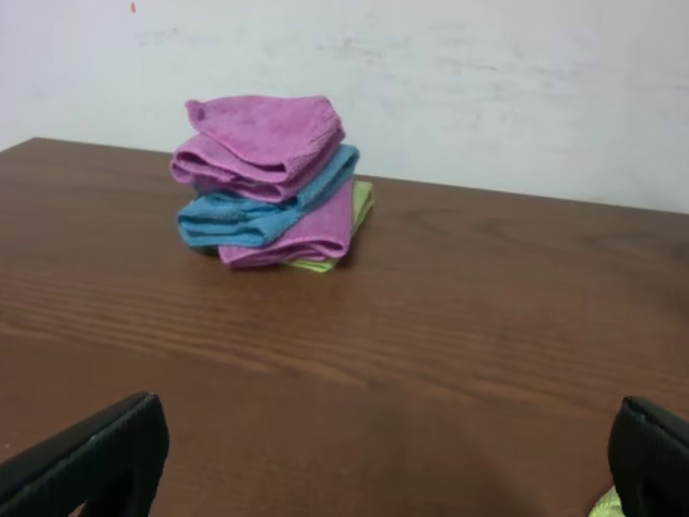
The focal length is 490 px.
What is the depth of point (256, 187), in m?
0.394
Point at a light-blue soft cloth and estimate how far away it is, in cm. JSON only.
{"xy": [223, 218], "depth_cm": 40.5}
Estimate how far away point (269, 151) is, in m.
0.395
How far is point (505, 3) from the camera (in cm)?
54.6
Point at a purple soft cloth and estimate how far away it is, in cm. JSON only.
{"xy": [316, 239], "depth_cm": 40.8}
